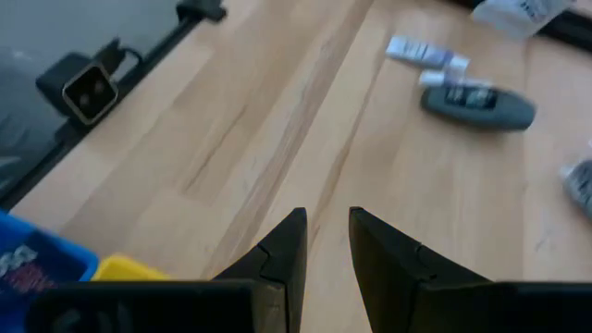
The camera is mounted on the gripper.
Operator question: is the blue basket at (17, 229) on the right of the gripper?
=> Nope
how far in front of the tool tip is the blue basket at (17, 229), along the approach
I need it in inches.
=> 2.2 in.
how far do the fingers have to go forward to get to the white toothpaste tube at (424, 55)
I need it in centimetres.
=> 32.4 cm more.
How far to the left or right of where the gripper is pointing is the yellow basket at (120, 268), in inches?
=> 4.6 in left, approximately.
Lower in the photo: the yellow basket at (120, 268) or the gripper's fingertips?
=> In the photo, the yellow basket at (120, 268) appears lower than the gripper's fingertips.
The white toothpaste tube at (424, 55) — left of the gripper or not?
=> Nope
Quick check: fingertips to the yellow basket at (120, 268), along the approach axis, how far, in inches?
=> Roughly 1.9 in.
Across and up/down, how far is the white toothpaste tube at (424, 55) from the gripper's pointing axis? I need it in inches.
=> The gripper should go 6.1 in right and 2.3 in up.
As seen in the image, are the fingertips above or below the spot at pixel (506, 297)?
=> In the image, the fingertips are above the spot at pixel (506, 297).
